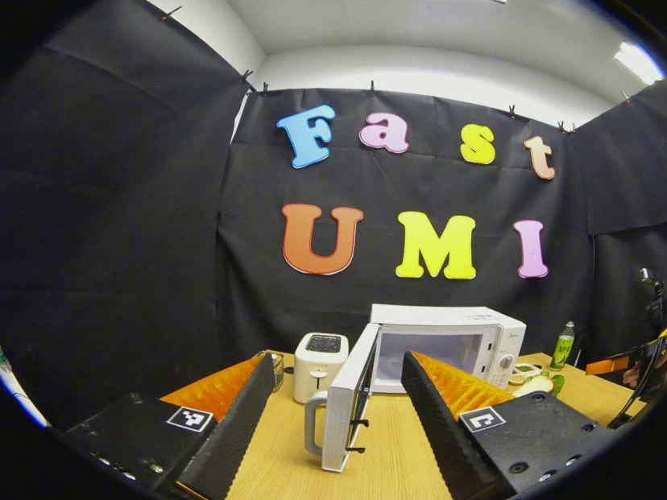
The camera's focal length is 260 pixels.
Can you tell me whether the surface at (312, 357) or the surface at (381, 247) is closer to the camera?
Closer: the surface at (312, 357)
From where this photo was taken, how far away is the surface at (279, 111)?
Estimated at 1103 millimeters.
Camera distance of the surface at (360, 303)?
1006 millimeters from the camera.
